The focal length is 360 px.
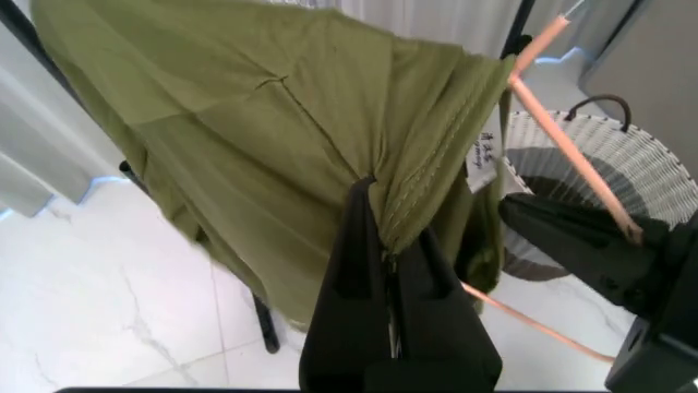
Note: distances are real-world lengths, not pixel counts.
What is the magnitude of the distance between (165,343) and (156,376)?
96 millimetres

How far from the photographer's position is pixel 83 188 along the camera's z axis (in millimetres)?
1414

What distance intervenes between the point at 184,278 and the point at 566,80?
187.8 centimetres

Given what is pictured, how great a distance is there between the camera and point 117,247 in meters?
1.312

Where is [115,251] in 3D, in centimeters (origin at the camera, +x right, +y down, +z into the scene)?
(-86.5, 19.5, 130.5)

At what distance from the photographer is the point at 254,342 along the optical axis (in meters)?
1.124

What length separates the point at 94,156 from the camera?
4.393 ft

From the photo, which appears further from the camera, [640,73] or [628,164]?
[640,73]

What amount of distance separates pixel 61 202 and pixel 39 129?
36.8 cm

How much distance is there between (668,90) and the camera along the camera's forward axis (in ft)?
4.322

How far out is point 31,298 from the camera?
1.227 metres

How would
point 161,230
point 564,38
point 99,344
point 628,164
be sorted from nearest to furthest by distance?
point 628,164 < point 99,344 < point 161,230 < point 564,38

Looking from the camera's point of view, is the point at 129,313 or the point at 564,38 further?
the point at 564,38

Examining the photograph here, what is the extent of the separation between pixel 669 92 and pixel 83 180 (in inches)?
90.53

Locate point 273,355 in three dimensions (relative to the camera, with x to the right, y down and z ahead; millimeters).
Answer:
(-231, 489, 1103)

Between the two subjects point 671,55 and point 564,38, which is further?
point 564,38

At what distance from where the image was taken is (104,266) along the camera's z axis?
127.4 cm

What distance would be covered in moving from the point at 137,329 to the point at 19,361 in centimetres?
37.2

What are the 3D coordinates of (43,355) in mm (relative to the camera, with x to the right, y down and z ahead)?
(-983, 504, 1130)

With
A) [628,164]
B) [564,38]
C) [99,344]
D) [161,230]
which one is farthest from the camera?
[564,38]

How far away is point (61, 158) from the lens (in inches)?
50.99

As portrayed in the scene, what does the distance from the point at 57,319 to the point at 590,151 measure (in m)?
1.786

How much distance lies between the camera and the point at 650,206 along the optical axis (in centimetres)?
94.5
